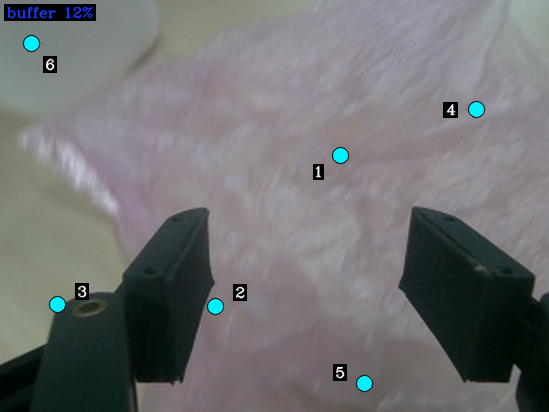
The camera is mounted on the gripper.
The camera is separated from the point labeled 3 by 147 millimetres.
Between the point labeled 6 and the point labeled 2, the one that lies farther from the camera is the point labeled 6.
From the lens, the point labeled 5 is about 128 millimetres away.
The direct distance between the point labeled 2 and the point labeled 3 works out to 64 millimetres.
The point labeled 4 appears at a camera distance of 192 millimetres.
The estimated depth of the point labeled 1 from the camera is 181 millimetres.
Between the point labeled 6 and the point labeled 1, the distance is 159 millimetres.
